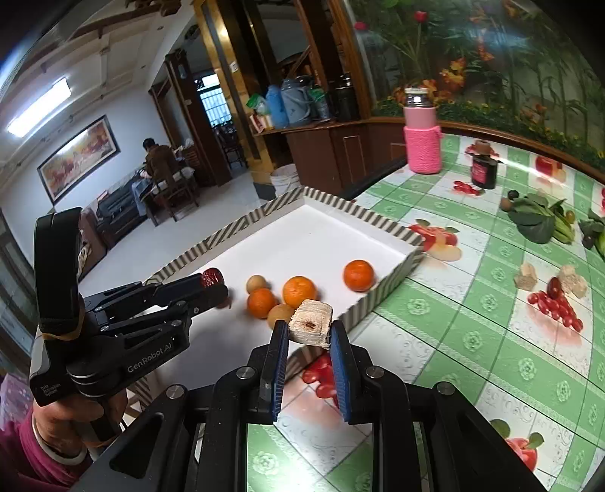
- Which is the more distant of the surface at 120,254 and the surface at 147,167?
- Of the two, the surface at 120,254 and the surface at 147,167, the farther is the surface at 120,254.
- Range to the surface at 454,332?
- The photo places the surface at 454,332 at a depth of 179mm.
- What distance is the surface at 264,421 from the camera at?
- The surface at 264,421 has a depth from the camera of 65mm.
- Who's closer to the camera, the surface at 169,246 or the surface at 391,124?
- Of the surface at 169,246 and the surface at 391,124, the camera is closer to the surface at 391,124.
